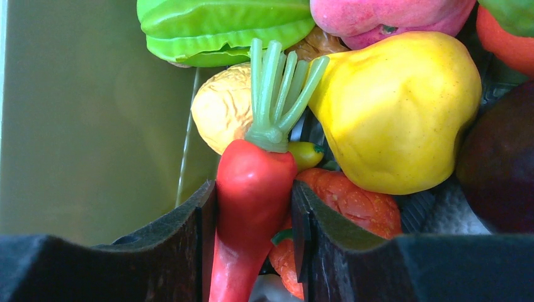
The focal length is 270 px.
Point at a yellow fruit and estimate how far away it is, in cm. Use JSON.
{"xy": [395, 100], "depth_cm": 10.5}
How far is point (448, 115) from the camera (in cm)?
10.5
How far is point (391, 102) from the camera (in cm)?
10.6
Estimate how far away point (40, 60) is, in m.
0.129
